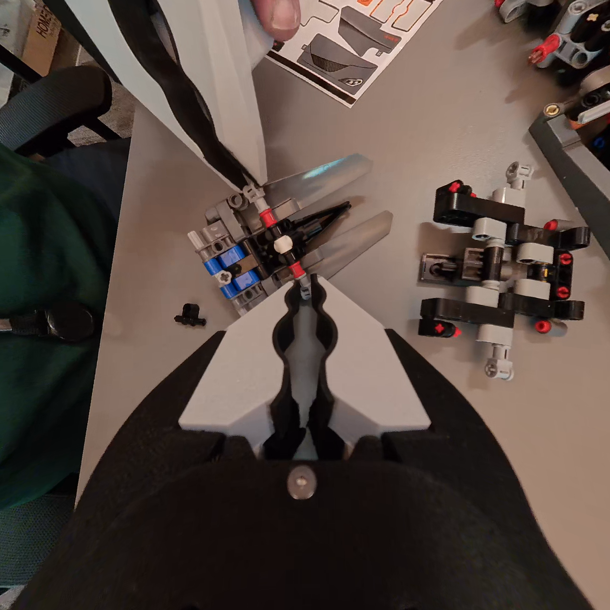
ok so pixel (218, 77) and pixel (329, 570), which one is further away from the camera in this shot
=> It would be pixel (218, 77).
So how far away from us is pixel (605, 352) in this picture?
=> Close to 11.9 centimeters.
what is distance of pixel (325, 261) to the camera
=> Its depth is about 15.7 centimeters.
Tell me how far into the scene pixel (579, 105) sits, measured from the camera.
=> About 11.9 centimeters from the camera.
